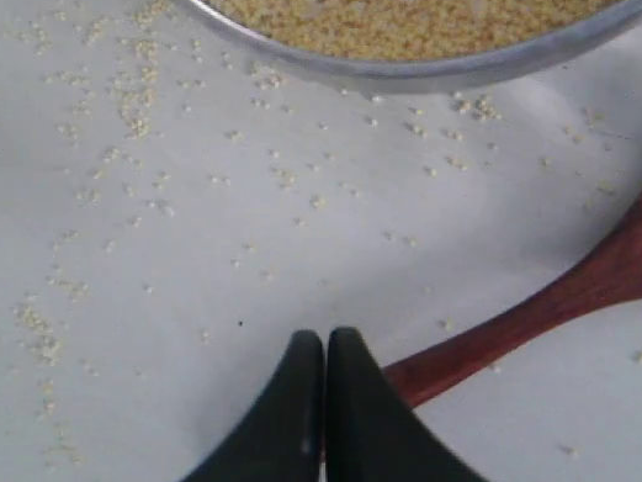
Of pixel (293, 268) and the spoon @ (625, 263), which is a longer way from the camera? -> pixel (293, 268)
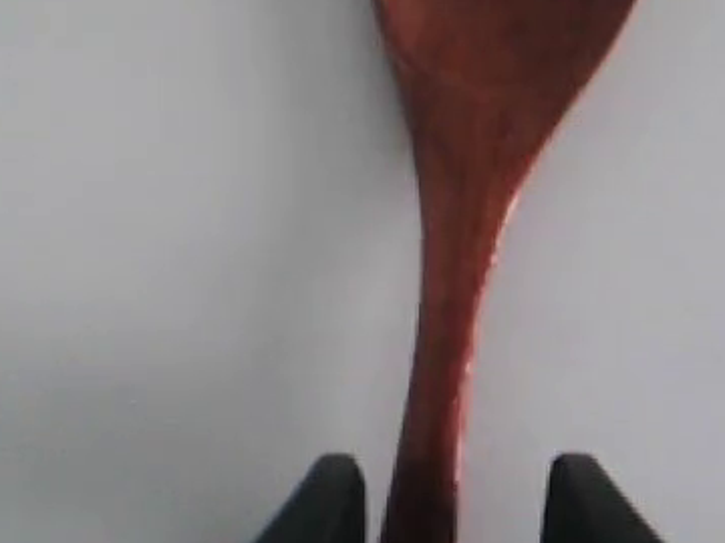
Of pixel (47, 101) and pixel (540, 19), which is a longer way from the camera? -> pixel (47, 101)
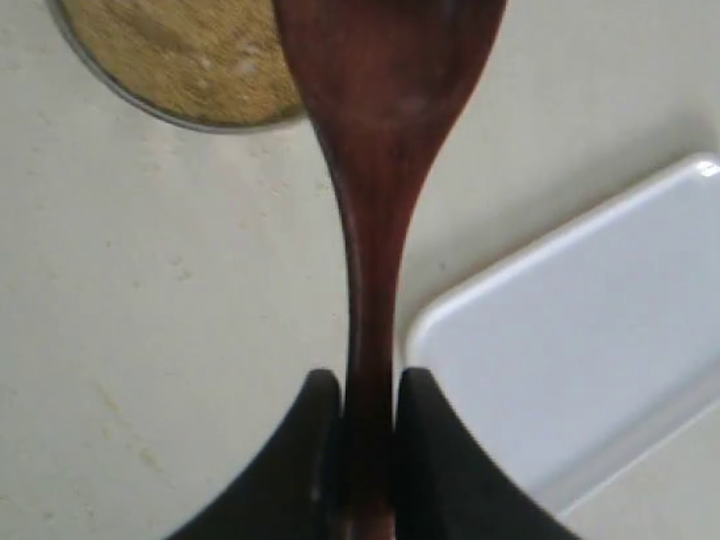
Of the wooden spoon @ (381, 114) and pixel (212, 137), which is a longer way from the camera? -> pixel (212, 137)
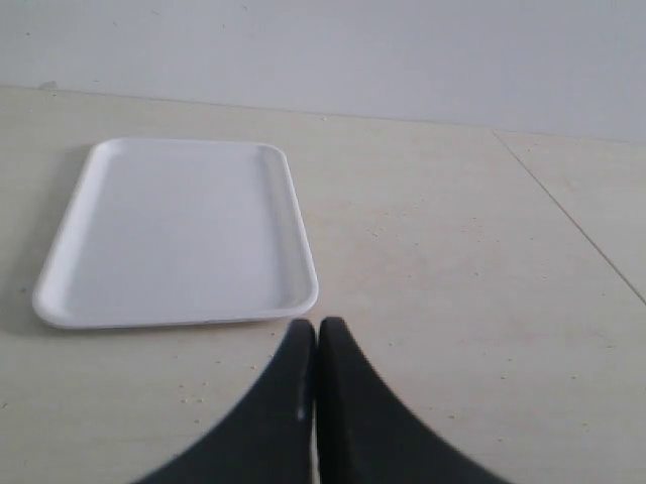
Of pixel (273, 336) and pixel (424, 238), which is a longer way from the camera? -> pixel (424, 238)
